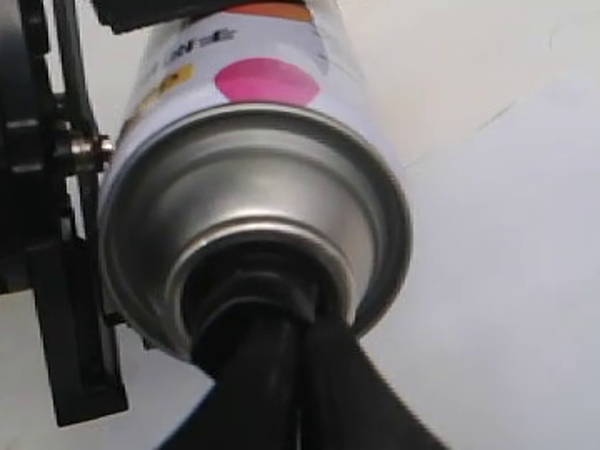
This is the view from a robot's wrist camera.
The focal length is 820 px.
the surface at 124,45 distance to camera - 0.442m
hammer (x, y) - Not in frame
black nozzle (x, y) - 235,270
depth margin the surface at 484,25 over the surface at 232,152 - 0.212m
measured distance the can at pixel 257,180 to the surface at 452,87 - 0.222m
